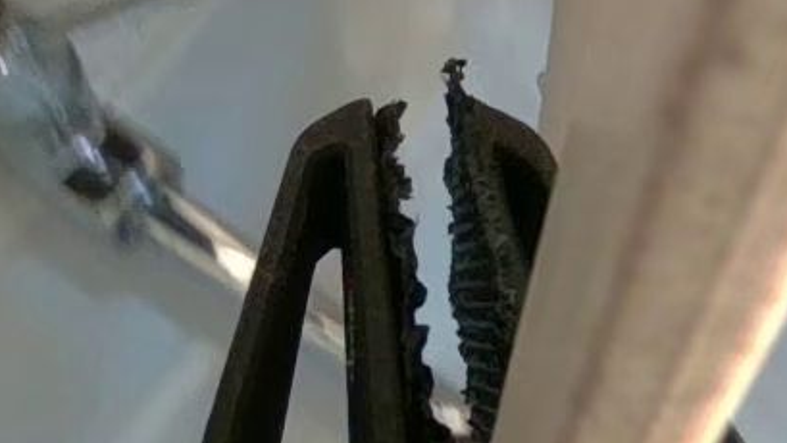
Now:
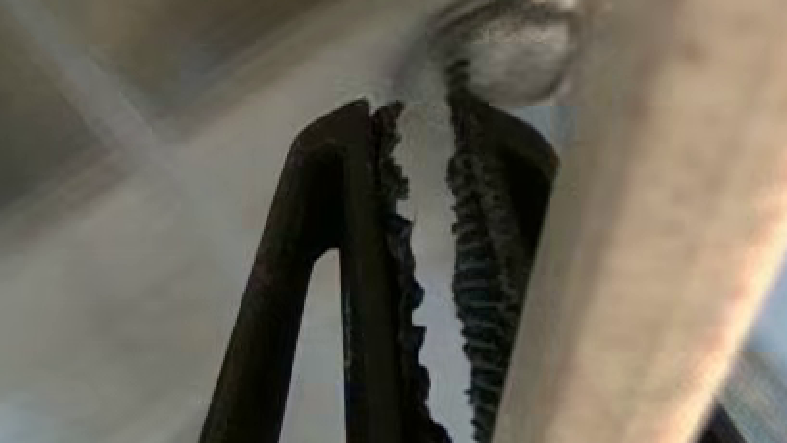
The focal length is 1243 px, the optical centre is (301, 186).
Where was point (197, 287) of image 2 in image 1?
out of view
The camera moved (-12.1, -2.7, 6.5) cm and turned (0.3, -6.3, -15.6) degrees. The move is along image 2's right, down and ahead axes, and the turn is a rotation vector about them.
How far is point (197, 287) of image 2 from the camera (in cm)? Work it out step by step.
In image 1: out of view, so can't triangulate
Depth ≈ 46.6 cm
